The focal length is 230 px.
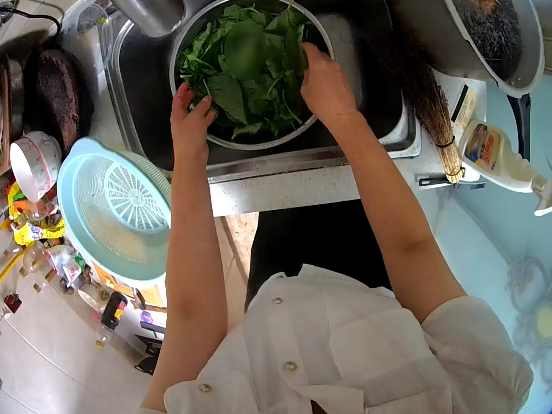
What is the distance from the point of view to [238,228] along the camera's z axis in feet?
4.653

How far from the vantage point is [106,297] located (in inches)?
28.15

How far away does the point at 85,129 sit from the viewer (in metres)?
0.367

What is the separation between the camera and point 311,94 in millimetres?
279

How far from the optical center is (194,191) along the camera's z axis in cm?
29.7

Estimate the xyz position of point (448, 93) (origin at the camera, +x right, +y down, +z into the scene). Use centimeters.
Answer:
(32.5, -20.5, 30.6)

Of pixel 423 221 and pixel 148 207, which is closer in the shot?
pixel 423 221

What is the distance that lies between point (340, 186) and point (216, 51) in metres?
0.345

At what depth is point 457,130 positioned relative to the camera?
0.340 metres

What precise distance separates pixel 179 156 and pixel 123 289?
2.277 ft

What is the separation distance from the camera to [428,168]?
1.262 ft

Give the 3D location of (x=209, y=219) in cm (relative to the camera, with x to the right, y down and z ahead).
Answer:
(-9.3, 1.8, 31.6)

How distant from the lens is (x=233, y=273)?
1.343 metres

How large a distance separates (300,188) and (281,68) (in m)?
0.219

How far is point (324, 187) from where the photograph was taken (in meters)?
0.427

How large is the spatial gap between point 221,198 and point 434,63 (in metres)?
0.450

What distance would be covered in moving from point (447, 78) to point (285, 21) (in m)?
0.318

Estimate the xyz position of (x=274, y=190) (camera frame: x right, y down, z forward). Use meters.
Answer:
(-0.003, -0.031, 0.436)

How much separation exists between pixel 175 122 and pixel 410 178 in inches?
16.91
